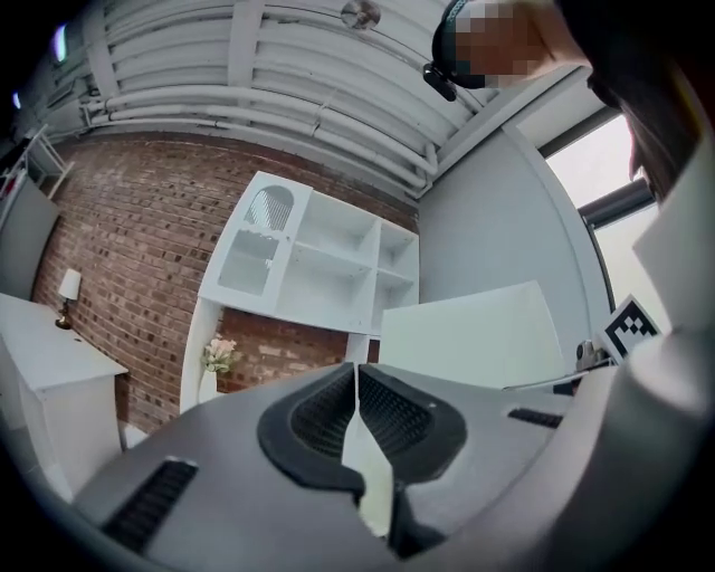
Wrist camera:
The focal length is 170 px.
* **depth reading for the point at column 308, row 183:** 1182mm
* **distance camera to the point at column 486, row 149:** 968mm
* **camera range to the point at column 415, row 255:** 1009mm
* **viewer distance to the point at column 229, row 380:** 685mm
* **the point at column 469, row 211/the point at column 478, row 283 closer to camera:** the point at column 478, row 283
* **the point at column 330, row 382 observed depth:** 81mm
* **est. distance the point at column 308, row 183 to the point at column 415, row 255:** 972mm
